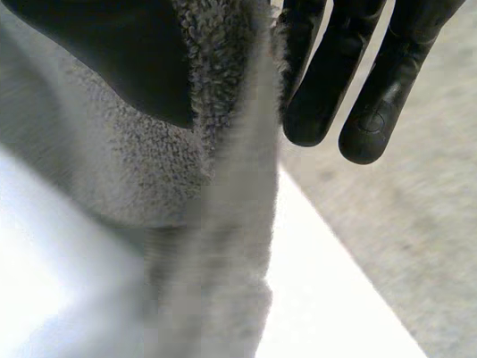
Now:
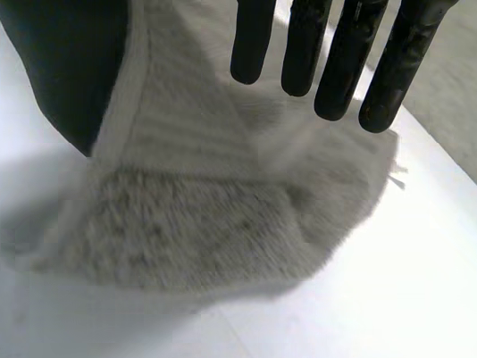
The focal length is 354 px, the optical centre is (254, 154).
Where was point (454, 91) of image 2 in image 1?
[356, 211]
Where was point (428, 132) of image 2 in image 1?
[338, 241]
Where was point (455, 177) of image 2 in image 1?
[354, 282]
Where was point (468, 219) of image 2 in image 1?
[357, 321]
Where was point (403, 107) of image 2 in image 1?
[319, 219]
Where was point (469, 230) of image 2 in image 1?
[354, 332]
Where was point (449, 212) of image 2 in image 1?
[340, 317]
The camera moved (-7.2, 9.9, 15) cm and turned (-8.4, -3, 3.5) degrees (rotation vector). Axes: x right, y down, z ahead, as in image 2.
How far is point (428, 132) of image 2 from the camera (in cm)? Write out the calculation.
Match in image 1: (338, 241)
Lens distortion: small
With the camera's turn undone = (338, 241) rotated by (8.4, 3, -3.5) degrees = (359, 183)
Disparity in x = 359 - 428 = -69 px
Pixels from centre = 359 - 254 = 105 px
Depth = (focal length * move right - pixels from centre * move ahead) / disparity = (354 * (-7.2) - 105 * 15) / (-69) = (-2548.8 - 1575) / (-69) = -4123.8 / (-69) = 59.8 cm
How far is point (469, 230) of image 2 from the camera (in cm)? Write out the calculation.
Match in image 1: (354, 332)
Lens distortion: small
With the camera's turn undone = (354, 332) rotated by (8.4, 3, -3.5) degrees = (377, 267)
Disparity in x = 377 - 469 = -92 px
Pixels from centre = 377 - 254 = 123 px
Depth = (focal length * move right - pixels from centre * move ahead) / disparity = (354 * (-7.2) - 123 * 15) / (-92) = (-2548.8 - 1845) / (-92) = -4393.8 / (-92) = 47.8 cm
